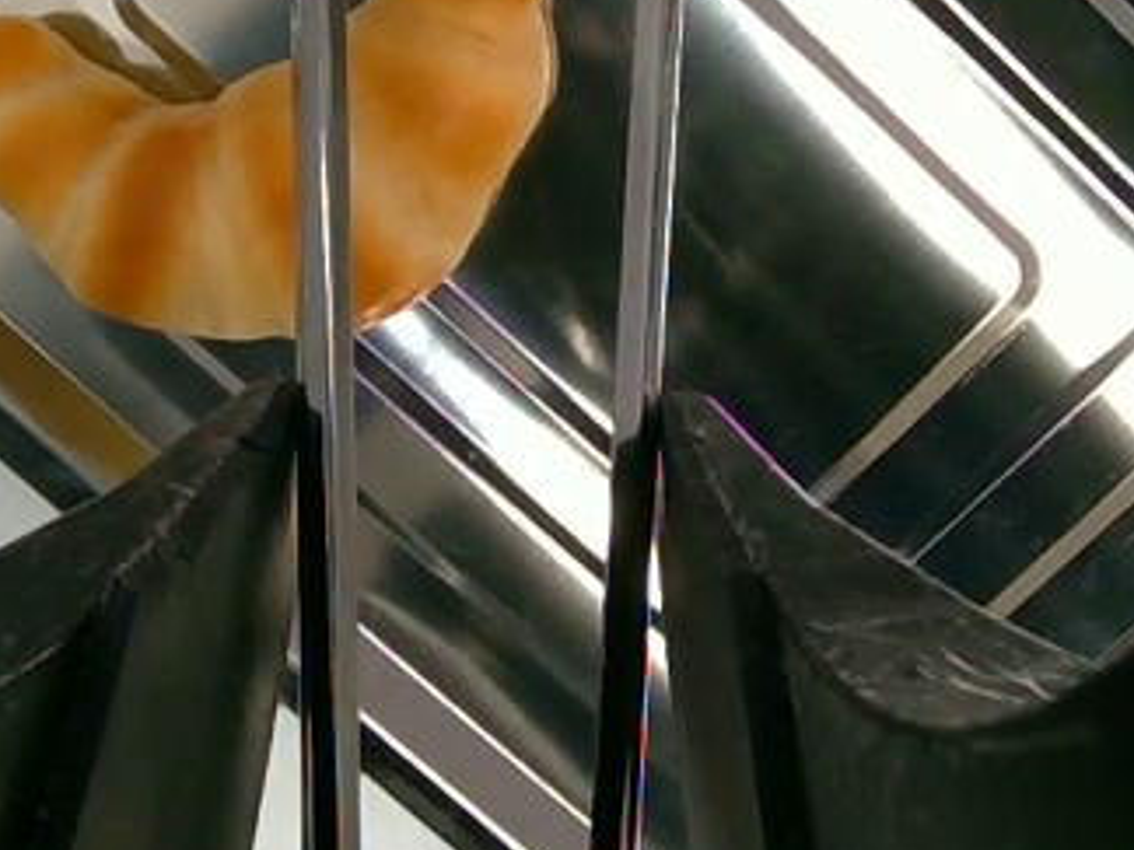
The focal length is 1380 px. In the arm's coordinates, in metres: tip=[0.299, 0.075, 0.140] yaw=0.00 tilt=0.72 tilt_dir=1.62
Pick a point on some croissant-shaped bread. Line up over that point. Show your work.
Croissant-shaped bread: pixel (274, 134)
Where the gripper would land: (531, 246)
Gap right in the image ≈ -0.042 m
Gap up in the image ≈ 0.025 m
Image right, in the arm's axes = (cos(yaw), sin(yaw)) = (cos(0.00), sin(0.00)) = (1.000, 0.000)
Image up, in the arm's axes = (-sin(yaw), cos(yaw)) = (0.000, 1.000)
Move = gap right · image right + gap up · image up = -0.042 · (1.000, 0.000) + 0.025 · (0.000, 1.000) = (-0.042, 0.025) m
Goal = tip + move = (0.299, 0.075) + (-0.042, 0.025) = (0.257, 0.100) m
Length of the move = √((-0.042)² + 0.025²) = 0.049 m
Lined up before the move (within 0.02 m)? 0.049 ≥ 0.02, so no
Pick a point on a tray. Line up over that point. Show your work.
Tray: pixel (1114, 117)
Where the gripper would land: (531, 246)
Gap right in the image ≈ 0.112 m
Gap up in the image ≈ 0.027 m
Image right, in the arm's axes = (cos(yaw), sin(yaw)) = (cos(0.00), sin(0.00)) = (1.000, 0.000)
Image up, in the arm's axes = (-sin(yaw), cos(yaw)) = (0.000, 1.000)
Move = gap right · image right + gap up · image up = 0.112 · (1.000, 0.000) + 0.027 · (0.000, 1.000) = (0.112, 0.027) m
Goal = tip + move = (0.299, 0.075) + (0.112, 0.027) = (0.411, 0.102) m
Length of the move = √(0.112² + 0.027²) = 0.115 m
Lined up before the move (within 0.02 m)? 0.115 ≥ 0.02, so no
